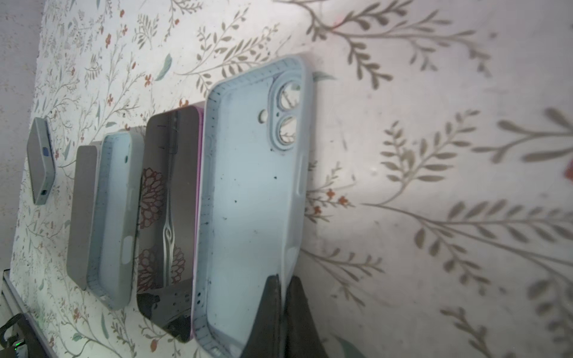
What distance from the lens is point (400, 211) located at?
8.1 centimetres

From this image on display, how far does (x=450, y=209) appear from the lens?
7.3cm

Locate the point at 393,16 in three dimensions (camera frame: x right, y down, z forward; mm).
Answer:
(48, -65, 88)

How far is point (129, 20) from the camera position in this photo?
22.4cm

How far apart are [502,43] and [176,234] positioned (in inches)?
7.41

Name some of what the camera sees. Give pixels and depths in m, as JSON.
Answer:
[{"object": "phone", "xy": [170, 217], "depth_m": 0.147}]

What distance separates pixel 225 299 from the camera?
0.122 meters

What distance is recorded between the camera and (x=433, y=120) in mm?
78

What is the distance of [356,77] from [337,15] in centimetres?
3.4

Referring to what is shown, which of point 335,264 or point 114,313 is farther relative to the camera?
point 114,313

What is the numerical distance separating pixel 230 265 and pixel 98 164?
201 millimetres

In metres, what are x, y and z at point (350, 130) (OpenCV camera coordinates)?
(0.030, -0.019, 0.093)

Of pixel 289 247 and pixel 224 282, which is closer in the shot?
pixel 289 247

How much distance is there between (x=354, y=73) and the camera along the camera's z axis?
0.094m

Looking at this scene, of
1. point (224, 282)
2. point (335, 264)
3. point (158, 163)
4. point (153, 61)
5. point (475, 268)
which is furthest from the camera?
point (153, 61)

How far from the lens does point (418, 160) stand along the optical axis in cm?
7.9

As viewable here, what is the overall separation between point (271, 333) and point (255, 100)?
0.350 feet

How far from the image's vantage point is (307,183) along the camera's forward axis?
0.102 meters
